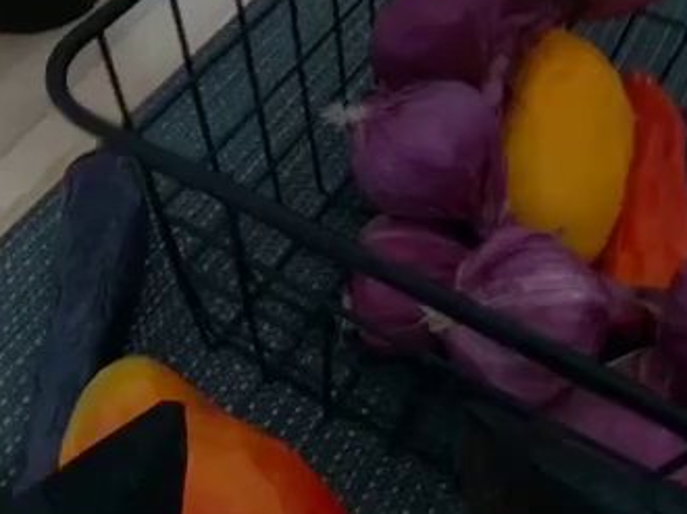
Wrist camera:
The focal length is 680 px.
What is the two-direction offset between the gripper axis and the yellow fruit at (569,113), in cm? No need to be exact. Move 10 cm right and 4 cm up.
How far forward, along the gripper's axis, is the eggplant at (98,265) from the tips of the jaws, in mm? 133 mm from the fingertips.
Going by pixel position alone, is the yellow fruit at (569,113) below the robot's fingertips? No.
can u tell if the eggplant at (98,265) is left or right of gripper Left, judging by the image.
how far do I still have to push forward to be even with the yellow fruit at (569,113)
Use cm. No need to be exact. 16 cm ahead.
